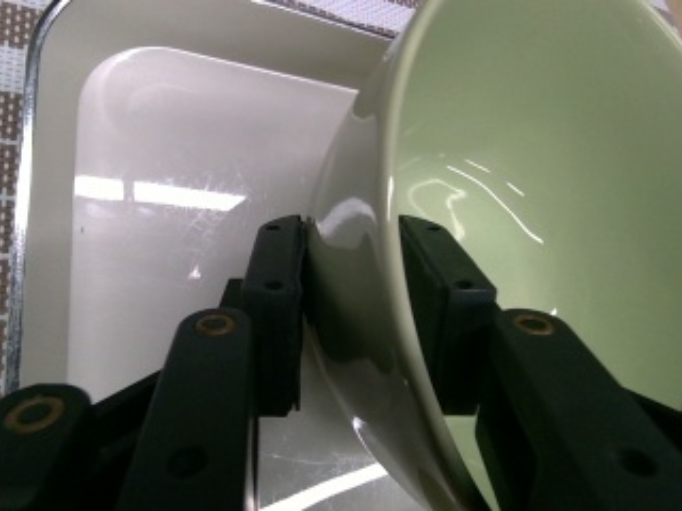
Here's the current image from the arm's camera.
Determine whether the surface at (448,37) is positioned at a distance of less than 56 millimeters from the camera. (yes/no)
No

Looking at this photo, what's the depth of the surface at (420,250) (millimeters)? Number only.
88

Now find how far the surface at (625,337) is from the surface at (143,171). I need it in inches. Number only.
5.3

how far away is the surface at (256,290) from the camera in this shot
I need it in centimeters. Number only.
7.4

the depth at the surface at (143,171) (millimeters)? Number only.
108

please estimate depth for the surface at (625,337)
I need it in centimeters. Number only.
13.2

